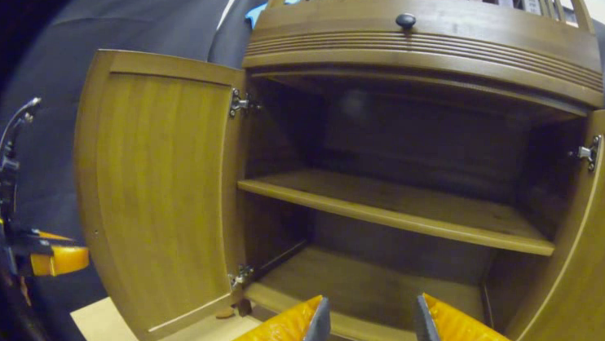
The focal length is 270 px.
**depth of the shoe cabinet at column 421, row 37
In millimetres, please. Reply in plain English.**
Measured from the camera, the shoe cabinet at column 421, row 37 is 275mm away.

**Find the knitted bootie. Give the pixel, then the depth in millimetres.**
I'd need a view that shows the knitted bootie, and this one doesn't.

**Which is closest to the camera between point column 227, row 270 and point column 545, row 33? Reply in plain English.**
Looking at point column 227, row 270 and point column 545, row 33, the camera sits closer to point column 545, row 33.

